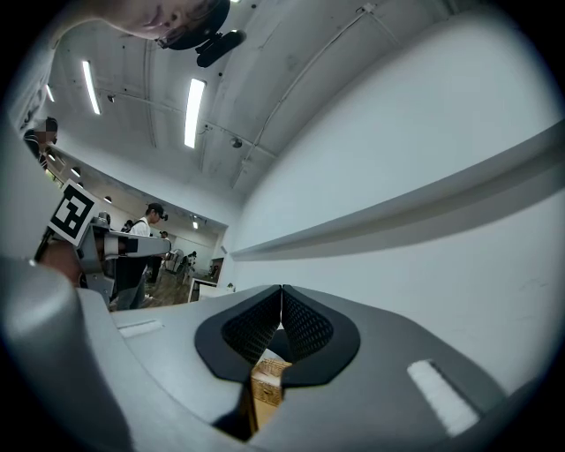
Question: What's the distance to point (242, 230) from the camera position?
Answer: About 92.4 in.

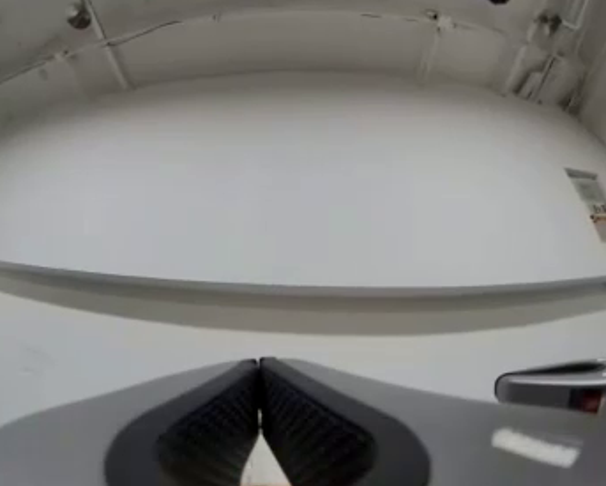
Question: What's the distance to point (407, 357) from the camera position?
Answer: About 39.9 in.

